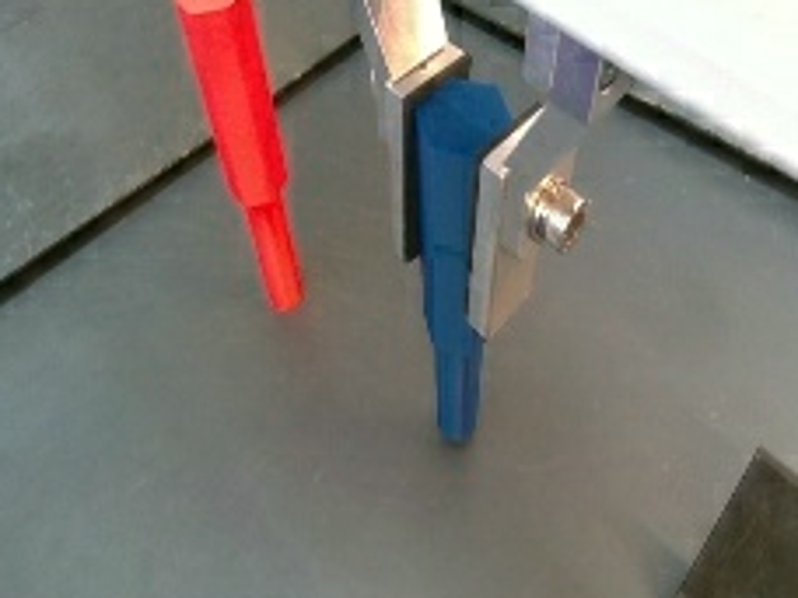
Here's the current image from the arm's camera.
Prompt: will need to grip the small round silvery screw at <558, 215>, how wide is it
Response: Roughly 1.3 centimetres.

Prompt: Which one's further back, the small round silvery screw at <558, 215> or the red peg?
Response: The red peg.

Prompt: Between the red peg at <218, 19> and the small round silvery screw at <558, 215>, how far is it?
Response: Roughly 11.6 centimetres.

